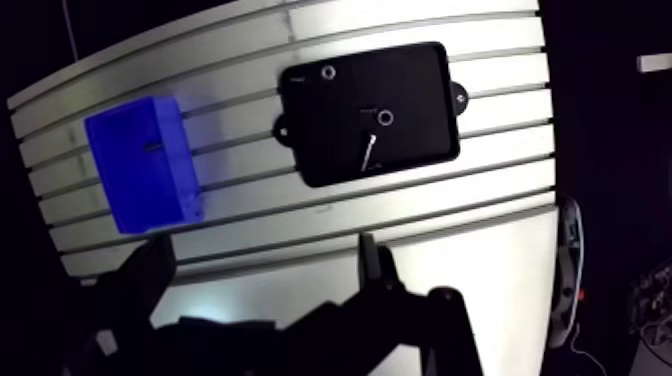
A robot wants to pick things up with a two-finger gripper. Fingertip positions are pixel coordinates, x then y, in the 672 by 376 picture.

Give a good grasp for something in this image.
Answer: [[343, 43], [355, 66]]

